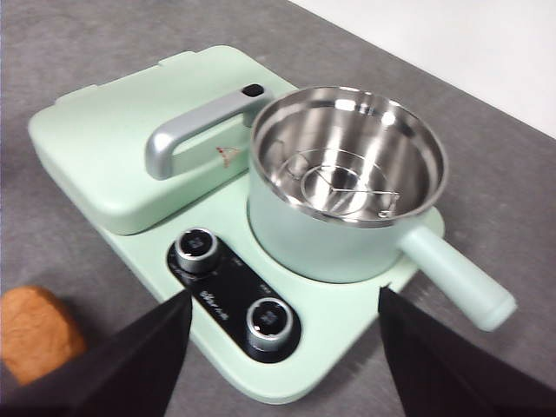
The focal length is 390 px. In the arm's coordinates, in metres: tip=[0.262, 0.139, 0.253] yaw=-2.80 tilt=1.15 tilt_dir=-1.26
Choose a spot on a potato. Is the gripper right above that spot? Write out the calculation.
Potato: at (34, 330)
Where the gripper would land: below the image
Gap right in the image ~ -0.172 m
Gap up in the image ~ 0.072 m
Image right, in the arm's axes = (cos(yaw), sin(yaw)) = (cos(-2.80), sin(-2.80)) = (-0.942, -0.335)
Image up, in the arm's axes = (-sin(yaw), cos(yaw)) = (0.335, -0.942)
Move = gap right * image right + gap up * image up = -0.172 * (-0.942, -0.335) + 0.072 * (0.335, -0.942) = (0.186, -0.010) m
New position = tip + move = (0.262, 0.139) + (0.186, -0.010) = (0.448, 0.129) m
Distance to move = sqrt(0.186**2 + (-0.010)**2) = 0.186 m
Lined up (within 0.02 m)? 0.186 >= 0.02, so no
